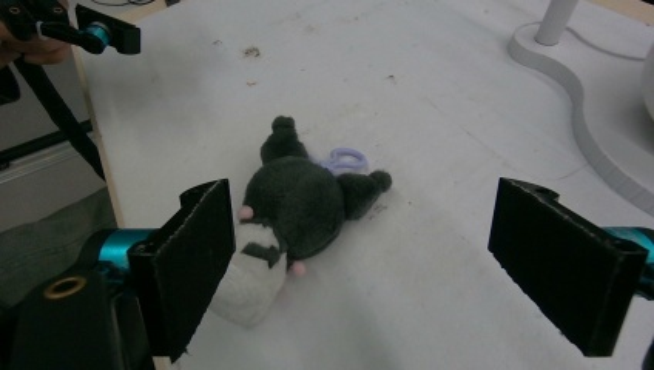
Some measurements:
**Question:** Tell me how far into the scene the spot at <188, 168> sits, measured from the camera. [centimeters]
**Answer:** The spot at <188, 168> has a depth from the camera of 27.5 centimeters.

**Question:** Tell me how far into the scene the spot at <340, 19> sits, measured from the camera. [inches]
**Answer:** The estimated depth of the spot at <340, 19> from the camera is 15.2 inches.

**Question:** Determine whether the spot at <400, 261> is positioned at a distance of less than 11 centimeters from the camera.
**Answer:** nope

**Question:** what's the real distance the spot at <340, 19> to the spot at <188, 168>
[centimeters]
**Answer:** The distance from the spot at <340, 19> to the spot at <188, 168> is 24.7 centimeters.

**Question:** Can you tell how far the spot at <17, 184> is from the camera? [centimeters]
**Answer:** From where the picture was taken, the spot at <17, 184> is about 118.0 centimeters away.

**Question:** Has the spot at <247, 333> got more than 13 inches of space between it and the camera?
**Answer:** nope

